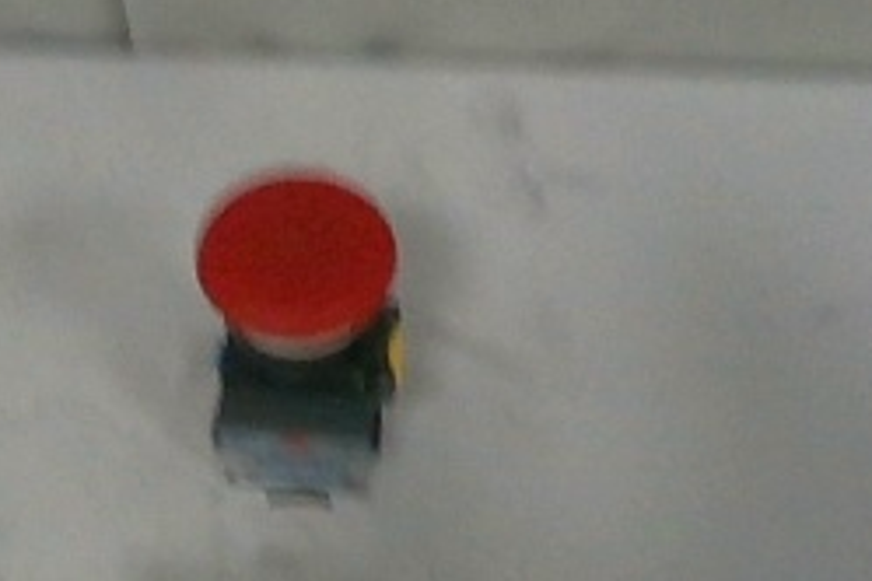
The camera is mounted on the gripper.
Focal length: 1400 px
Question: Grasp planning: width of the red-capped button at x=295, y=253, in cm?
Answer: 3.6 centimeters

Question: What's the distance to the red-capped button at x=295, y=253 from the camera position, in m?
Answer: 0.265 meters

